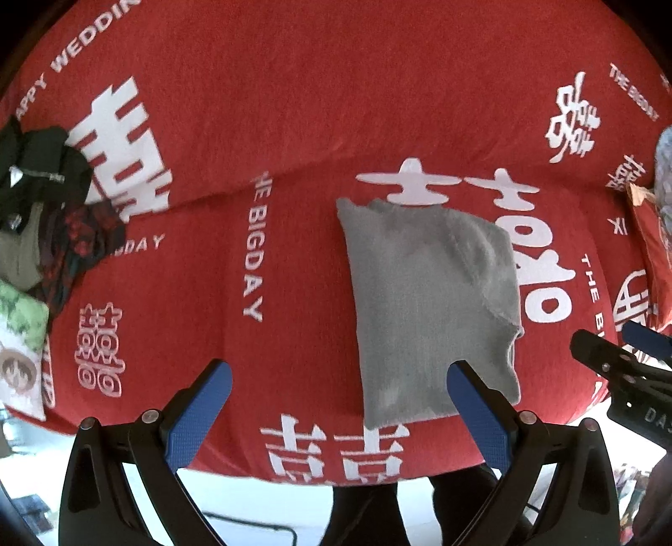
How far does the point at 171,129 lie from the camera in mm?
277

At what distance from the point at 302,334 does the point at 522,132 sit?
0.467m

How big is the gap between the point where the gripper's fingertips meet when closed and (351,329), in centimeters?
18.5

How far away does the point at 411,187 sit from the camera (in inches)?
15.08

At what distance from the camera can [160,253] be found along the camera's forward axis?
14.47 inches

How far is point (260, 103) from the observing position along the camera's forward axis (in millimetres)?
263

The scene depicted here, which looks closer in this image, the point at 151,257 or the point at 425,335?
the point at 425,335

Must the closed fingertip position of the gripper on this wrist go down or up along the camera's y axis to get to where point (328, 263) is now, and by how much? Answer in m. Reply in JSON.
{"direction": "up", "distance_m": 0.063}

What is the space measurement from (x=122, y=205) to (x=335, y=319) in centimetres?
48.8

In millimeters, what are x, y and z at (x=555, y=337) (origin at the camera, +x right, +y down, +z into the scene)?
(344, 82, 292)

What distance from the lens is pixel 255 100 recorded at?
260 mm

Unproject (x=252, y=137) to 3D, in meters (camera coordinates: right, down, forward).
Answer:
(-0.117, -0.205, 0.300)

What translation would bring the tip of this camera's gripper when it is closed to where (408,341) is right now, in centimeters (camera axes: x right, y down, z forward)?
(7.7, 2.5, 13.2)

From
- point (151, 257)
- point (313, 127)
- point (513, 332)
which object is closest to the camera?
point (513, 332)

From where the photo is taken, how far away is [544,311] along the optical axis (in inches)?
11.95

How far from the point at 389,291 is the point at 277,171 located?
0.835 ft

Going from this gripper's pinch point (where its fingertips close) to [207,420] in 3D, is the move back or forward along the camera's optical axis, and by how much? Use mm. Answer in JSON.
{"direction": "back", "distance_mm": 47}

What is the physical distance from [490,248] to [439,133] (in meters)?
0.186

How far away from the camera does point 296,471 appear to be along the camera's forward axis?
290 mm

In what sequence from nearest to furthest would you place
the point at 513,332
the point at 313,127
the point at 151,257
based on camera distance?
the point at 513,332, the point at 313,127, the point at 151,257

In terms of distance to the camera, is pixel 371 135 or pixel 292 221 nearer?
pixel 371 135

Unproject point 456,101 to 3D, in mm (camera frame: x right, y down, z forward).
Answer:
(164, -254, 260)

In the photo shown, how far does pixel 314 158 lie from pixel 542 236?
0.413 meters

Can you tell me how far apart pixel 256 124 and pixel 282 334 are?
11.21 inches

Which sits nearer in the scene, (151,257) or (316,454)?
(316,454)

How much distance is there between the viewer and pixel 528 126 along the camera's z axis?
0.270m

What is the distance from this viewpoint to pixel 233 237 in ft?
1.278
